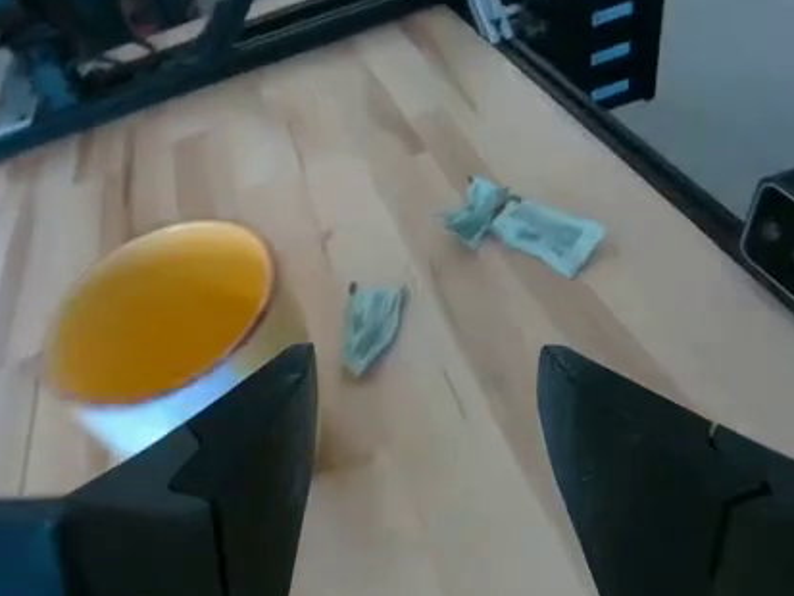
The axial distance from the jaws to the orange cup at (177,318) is 5.2 inches.
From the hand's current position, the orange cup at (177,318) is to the left.
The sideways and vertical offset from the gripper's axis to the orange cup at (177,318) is 3.5 inches to the left and 2.0 inches down.
